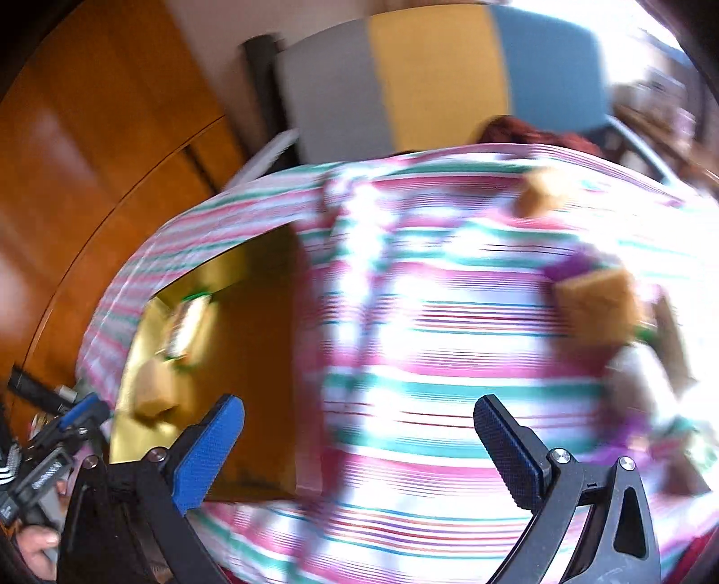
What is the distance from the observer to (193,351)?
310 millimetres

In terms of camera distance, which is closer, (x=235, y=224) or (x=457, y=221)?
(x=457, y=221)

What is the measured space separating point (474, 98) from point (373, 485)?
0.923m

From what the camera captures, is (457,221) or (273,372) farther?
(457,221)

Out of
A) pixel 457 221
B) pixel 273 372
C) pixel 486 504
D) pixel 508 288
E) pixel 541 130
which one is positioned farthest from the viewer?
pixel 541 130

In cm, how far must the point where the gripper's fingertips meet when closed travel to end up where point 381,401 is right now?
7.2

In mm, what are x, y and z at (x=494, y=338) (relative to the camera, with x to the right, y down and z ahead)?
(113, 20, 208)

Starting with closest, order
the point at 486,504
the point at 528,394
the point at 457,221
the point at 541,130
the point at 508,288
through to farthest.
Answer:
the point at 486,504, the point at 528,394, the point at 508,288, the point at 457,221, the point at 541,130

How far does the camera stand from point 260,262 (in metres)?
0.333

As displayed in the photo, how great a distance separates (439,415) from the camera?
0.612 ft

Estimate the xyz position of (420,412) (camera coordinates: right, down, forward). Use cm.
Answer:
(4.6, 7.2, 19.2)

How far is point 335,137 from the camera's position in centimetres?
82.9

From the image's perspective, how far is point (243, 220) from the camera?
0.455 meters

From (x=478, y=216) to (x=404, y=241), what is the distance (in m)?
0.091

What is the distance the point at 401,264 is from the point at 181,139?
122.6cm

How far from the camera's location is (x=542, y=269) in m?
0.230

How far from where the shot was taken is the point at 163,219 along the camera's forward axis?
86.9 cm

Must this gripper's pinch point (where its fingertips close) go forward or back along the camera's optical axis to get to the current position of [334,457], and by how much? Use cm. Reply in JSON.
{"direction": "forward", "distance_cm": 5.7}

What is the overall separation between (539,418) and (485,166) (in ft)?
1.010

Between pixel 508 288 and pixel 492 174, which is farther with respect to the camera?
pixel 492 174

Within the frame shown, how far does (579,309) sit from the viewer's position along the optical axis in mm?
169

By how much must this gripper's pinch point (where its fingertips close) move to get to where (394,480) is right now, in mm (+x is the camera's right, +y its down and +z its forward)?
(24, 77, 35)

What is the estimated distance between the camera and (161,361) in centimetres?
27.6

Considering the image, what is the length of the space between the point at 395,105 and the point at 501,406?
2.979 feet

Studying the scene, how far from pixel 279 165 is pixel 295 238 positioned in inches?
31.57

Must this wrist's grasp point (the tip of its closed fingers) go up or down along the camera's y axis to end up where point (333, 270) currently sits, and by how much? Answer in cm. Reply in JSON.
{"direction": "up", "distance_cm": 8.3}

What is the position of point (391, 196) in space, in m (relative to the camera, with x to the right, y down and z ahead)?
(0.048, -0.166, 0.361)
